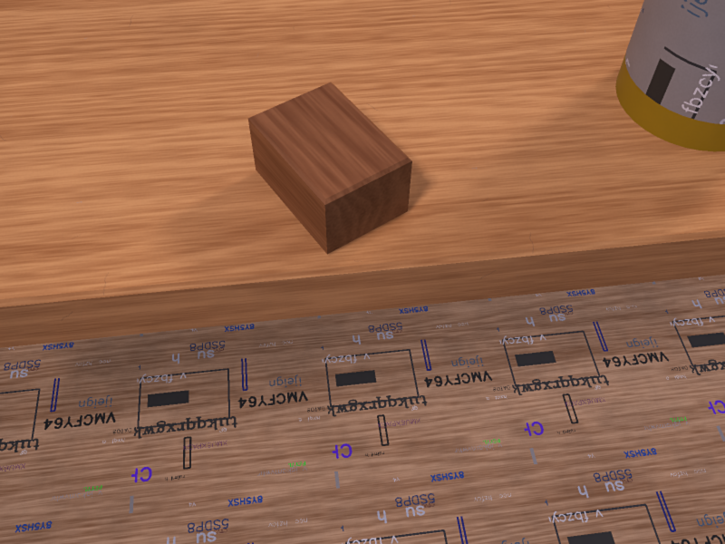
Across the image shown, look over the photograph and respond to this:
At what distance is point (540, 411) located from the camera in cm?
120.1

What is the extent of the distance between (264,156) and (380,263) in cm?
6.1

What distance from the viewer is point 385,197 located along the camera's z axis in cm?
26.9

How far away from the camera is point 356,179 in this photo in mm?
255

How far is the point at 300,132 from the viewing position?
26.9 cm

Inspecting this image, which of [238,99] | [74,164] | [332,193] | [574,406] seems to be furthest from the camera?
[574,406]

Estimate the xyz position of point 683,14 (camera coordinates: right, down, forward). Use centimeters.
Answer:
(11.9, -9.6, 27.4)

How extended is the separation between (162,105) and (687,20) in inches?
8.44

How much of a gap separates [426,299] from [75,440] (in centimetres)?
102.6

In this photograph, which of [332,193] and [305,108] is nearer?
[332,193]

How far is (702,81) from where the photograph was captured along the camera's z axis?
0.932 feet

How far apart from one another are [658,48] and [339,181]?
14.2cm

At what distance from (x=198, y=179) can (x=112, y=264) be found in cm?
5.0

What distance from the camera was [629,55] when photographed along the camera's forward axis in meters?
0.314

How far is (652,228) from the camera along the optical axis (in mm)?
283

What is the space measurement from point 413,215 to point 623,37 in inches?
6.10

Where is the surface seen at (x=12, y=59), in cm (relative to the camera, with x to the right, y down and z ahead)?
(-16.1, -9.8, 34.0)

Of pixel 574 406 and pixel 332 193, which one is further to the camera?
pixel 574 406

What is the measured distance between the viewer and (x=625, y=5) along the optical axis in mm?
370

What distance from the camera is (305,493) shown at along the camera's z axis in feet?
3.661

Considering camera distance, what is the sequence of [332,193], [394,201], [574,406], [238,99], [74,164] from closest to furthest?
[332,193]
[394,201]
[74,164]
[238,99]
[574,406]

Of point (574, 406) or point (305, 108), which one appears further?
point (574, 406)

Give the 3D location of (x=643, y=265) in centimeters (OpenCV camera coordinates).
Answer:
(11.1, -0.3, 29.2)
